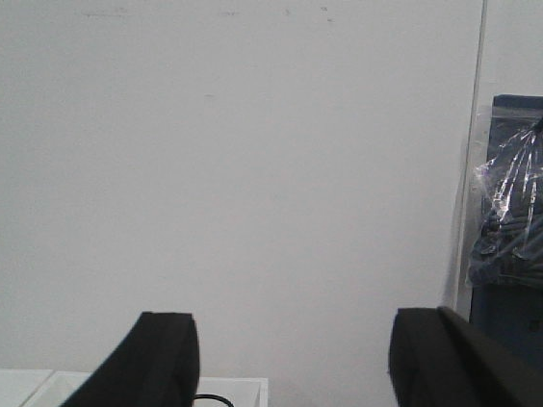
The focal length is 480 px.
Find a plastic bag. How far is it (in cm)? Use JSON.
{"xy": [539, 177], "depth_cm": 69.0}
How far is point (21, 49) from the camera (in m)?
0.709
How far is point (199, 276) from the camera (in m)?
0.759
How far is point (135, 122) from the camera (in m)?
0.727
